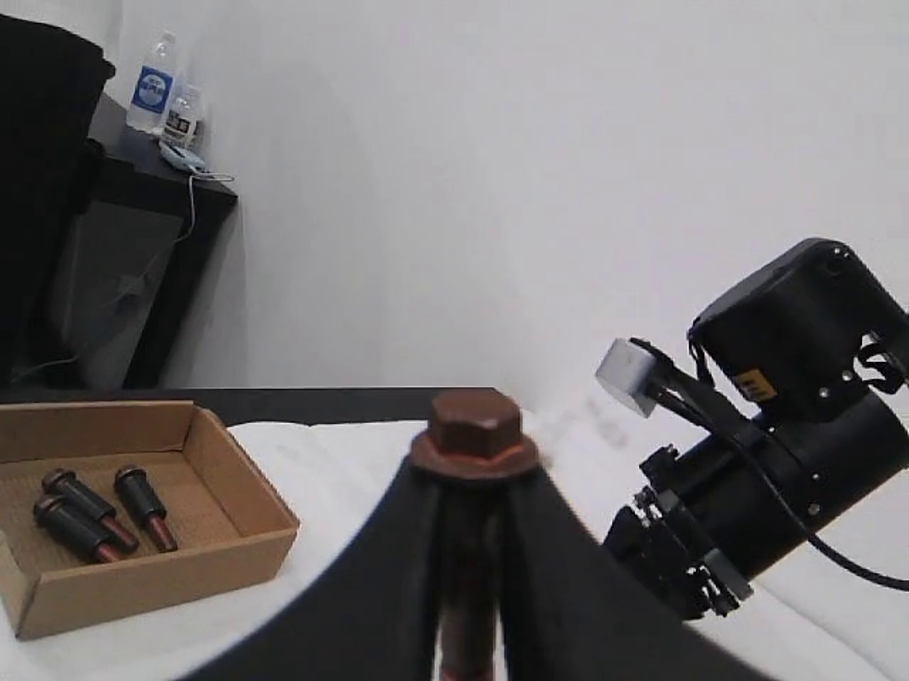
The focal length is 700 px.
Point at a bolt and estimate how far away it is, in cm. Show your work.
Location: (472, 422)
Edges: (429, 424), (520, 424)
Span in the image = 520 - 429 = 91 px
True span ≈ 1.3 cm
Depth = focal length · true span / span in the image = 700 · 1.3 / 91 = 10.0 cm
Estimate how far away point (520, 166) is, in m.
0.90
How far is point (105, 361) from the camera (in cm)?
164.3
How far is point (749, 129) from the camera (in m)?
0.70
